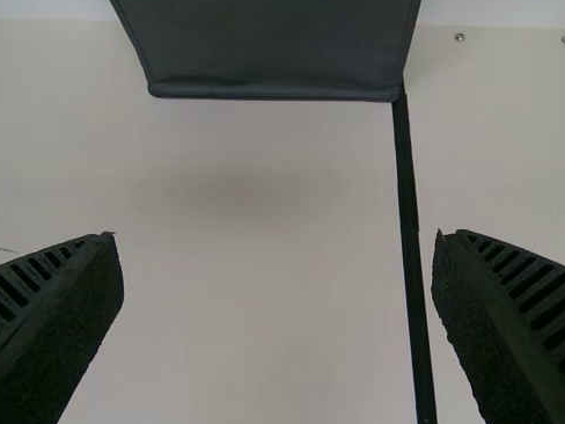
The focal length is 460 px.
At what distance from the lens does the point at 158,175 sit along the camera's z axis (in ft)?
1.64

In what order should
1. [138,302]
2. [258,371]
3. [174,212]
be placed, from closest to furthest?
[258,371], [138,302], [174,212]

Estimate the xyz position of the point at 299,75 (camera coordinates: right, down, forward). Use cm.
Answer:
(1.9, -15.3, 51.4)

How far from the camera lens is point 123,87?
1.820 feet

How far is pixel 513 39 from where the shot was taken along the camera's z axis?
564mm

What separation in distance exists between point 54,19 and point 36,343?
0.65 metres

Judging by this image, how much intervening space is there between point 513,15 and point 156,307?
1.794 feet

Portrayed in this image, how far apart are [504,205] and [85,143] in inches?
18.27

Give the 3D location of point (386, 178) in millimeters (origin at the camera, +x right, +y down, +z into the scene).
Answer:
(112, -36, 486)

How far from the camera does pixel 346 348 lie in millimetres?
413

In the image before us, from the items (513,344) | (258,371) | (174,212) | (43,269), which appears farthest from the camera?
(174,212)

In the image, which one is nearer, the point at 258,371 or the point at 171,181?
the point at 258,371

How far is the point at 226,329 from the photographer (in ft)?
1.40

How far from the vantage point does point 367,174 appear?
1.608 ft

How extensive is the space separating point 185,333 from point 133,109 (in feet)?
0.89

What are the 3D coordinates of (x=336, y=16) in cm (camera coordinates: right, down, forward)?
(5.2, -18.8, 43.6)

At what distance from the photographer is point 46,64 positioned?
575 mm

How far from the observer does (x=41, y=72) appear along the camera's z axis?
1.871 feet

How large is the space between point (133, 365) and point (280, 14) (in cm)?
35.4

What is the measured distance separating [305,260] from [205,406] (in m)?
0.16

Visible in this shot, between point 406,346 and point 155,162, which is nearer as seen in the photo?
point 406,346

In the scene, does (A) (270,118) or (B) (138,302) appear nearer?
(B) (138,302)

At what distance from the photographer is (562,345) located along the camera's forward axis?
71mm
